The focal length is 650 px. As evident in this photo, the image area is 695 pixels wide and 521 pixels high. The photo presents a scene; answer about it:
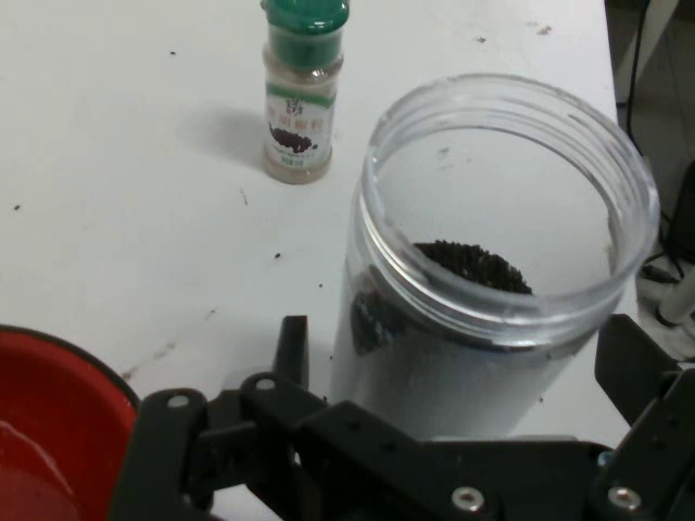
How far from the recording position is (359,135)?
0.386 m

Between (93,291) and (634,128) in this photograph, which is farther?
(634,128)

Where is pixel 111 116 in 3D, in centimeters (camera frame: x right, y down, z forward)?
(-13.5, -8.2, 37.7)

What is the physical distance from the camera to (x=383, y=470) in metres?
0.101

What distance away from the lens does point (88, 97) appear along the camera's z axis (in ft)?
1.260

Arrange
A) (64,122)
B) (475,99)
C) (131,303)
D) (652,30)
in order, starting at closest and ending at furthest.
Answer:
(475,99)
(131,303)
(64,122)
(652,30)

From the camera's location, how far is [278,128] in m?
0.332

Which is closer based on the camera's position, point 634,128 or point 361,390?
point 361,390

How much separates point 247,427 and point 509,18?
0.405 m

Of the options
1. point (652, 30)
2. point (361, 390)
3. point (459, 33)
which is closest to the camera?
point (361, 390)

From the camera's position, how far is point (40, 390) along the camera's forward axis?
0.241 metres

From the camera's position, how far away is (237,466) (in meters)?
0.130

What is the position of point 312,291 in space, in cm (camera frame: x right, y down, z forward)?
(-1.8, 1.6, 32.5)

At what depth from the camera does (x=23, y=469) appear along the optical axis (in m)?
0.255

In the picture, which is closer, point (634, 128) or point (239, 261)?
point (239, 261)

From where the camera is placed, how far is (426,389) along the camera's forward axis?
161 millimetres

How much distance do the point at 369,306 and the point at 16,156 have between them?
0.282 meters

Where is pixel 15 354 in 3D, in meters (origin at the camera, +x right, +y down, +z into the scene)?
(-0.118, 0.034, 0.235)

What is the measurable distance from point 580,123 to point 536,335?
55 mm

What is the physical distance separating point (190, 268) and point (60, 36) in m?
0.193

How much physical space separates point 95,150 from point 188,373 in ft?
0.479

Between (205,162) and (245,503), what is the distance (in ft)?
0.606

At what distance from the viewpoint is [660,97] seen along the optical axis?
4.027ft
